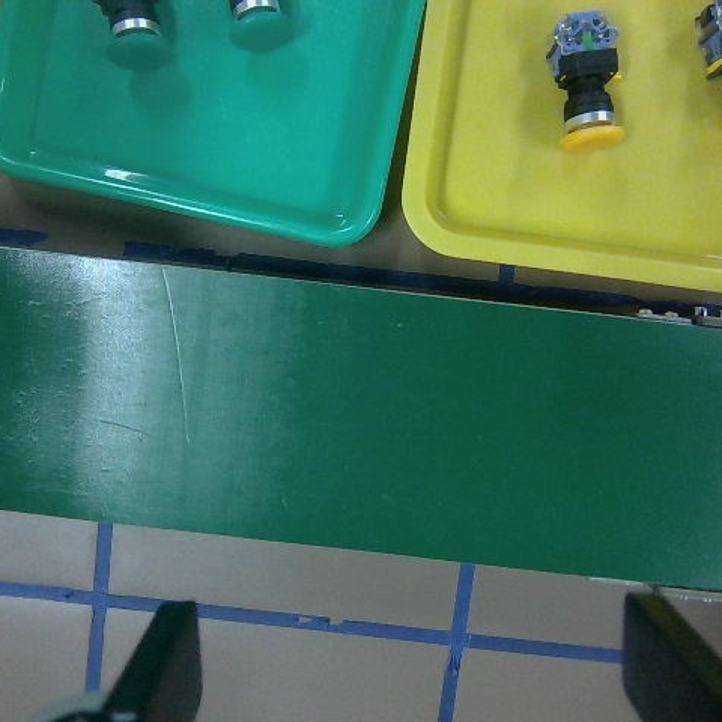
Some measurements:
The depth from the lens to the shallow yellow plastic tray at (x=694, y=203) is 44.5 centimeters.
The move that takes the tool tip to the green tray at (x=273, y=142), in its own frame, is 6.5 centimeters left, 16.4 centimeters up and 30.2 centimeters forward.
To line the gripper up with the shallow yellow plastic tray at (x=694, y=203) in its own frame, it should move 20.3 centimeters right and 12.5 centimeters up.
